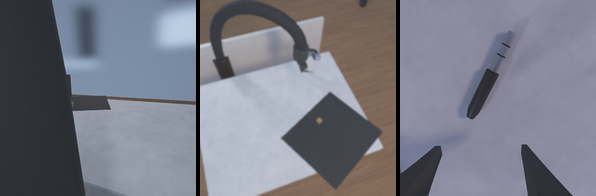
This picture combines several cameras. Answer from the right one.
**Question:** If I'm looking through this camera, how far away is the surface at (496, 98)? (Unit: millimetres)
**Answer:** The depth is 123 millimetres.

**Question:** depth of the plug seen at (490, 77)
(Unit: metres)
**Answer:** It's 0.106 metres away.

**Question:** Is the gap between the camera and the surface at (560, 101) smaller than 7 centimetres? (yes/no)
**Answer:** No

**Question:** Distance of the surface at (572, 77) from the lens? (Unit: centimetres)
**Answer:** Close to 11.7 centimetres.

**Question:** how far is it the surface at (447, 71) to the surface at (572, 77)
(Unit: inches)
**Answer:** ~3.8 inches

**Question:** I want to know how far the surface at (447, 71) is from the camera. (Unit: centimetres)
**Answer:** Approximately 11.5 centimetres.

